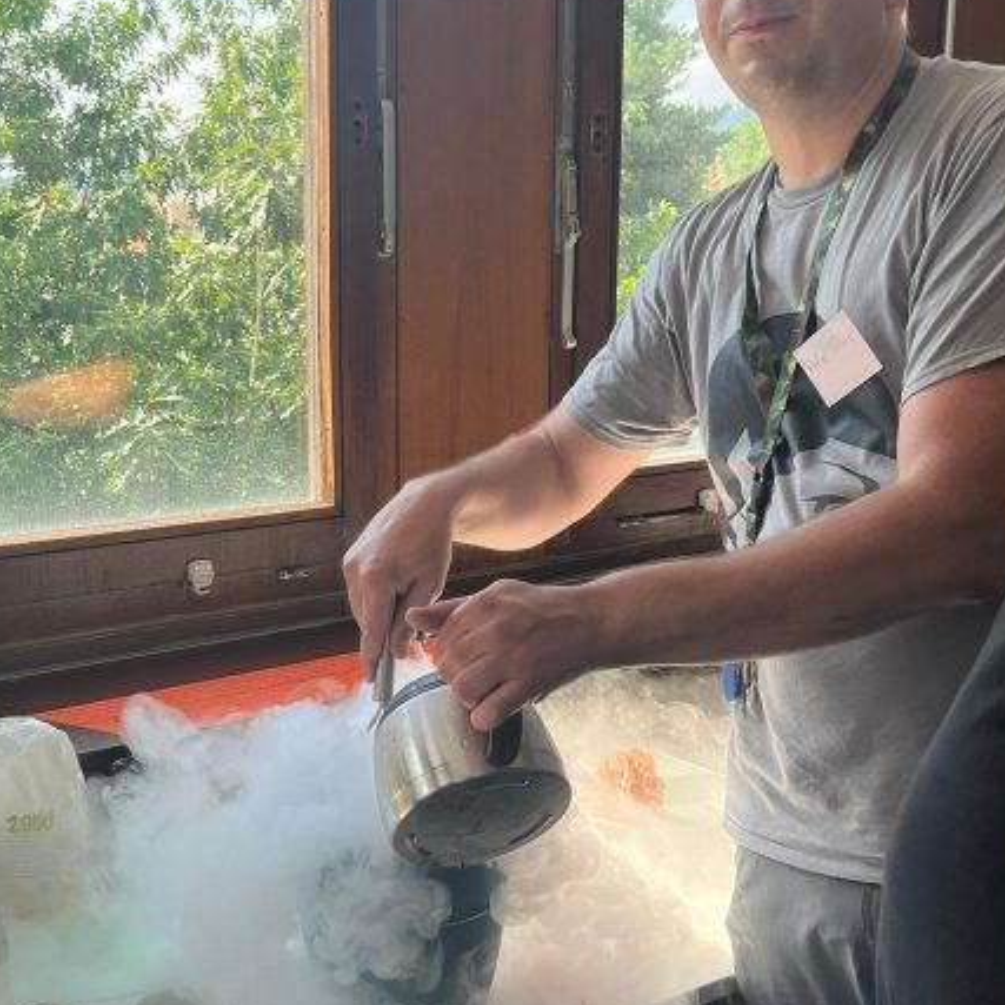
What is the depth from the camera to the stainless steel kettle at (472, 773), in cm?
99.0
